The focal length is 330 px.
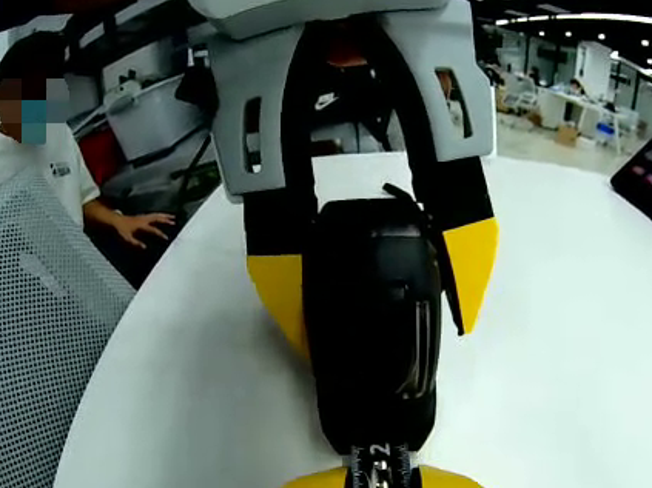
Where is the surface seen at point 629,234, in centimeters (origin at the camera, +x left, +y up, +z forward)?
(-30.3, 2.8, 22.7)

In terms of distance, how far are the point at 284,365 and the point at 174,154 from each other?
3.950 feet

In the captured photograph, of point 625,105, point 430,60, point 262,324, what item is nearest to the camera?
point 430,60

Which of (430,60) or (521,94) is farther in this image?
(521,94)

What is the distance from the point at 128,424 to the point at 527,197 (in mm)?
401

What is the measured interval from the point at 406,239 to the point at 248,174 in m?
0.059

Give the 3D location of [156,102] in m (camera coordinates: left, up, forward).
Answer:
(0.645, 0.552, 1.027)

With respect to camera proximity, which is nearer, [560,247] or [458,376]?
[458,376]

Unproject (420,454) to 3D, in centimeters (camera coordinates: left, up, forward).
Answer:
(-3.8, -9.0, 11.4)

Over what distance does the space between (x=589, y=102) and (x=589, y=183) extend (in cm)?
426.8

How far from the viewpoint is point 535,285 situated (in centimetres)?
18.7

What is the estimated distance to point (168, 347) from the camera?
0.194m

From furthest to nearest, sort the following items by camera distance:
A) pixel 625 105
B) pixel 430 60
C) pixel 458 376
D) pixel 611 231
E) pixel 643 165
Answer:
pixel 625 105, pixel 643 165, pixel 611 231, pixel 458 376, pixel 430 60

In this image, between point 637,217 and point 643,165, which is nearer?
point 637,217

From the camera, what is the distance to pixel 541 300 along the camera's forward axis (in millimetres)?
174

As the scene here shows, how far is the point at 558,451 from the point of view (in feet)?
0.316

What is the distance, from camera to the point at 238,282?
24.2cm

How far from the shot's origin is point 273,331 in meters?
0.196

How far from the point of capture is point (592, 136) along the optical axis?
2959 mm

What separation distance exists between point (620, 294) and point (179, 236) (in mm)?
410

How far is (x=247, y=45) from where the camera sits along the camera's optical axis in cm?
9.7

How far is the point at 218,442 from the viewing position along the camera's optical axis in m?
0.134

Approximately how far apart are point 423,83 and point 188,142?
1348 mm
